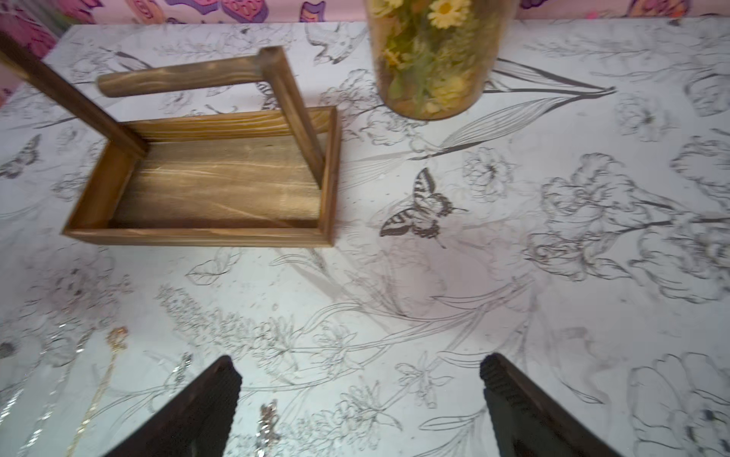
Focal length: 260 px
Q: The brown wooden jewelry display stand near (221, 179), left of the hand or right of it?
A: Left.
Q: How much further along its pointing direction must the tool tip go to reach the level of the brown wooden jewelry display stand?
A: 9.8 inches.
